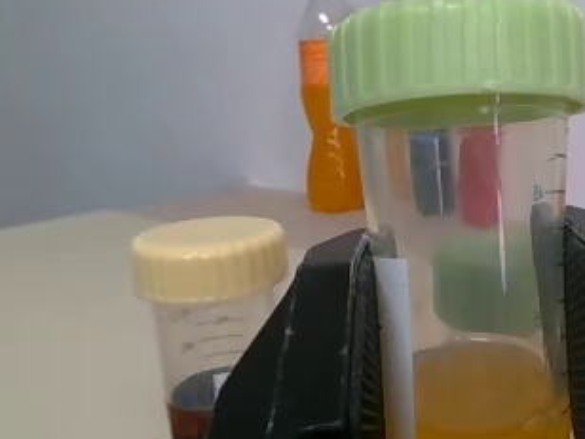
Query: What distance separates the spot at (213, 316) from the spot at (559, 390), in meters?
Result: Roughly 0.090 meters.
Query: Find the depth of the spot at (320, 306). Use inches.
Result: Roughly 3.2 inches.
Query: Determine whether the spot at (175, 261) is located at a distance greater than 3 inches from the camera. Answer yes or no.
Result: Yes.
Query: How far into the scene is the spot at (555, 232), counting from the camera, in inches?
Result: Roughly 3.4 inches.
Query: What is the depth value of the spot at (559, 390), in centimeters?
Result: Roughly 8.8 centimeters.
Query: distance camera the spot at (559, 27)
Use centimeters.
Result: Roughly 7.8 centimeters.
